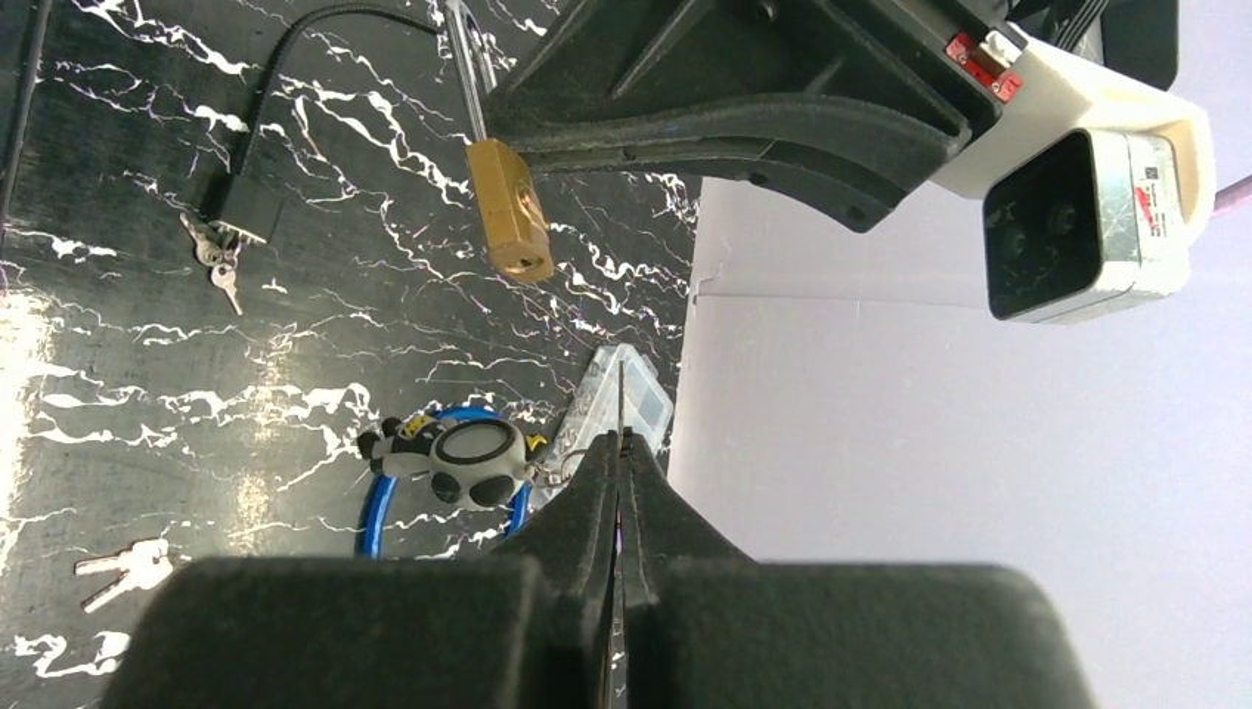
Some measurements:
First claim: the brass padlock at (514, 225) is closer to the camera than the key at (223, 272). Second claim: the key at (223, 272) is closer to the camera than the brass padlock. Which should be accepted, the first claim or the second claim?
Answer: the first claim
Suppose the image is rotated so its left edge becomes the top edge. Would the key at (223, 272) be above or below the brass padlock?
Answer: above
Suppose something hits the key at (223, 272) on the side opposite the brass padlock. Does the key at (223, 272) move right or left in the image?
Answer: right
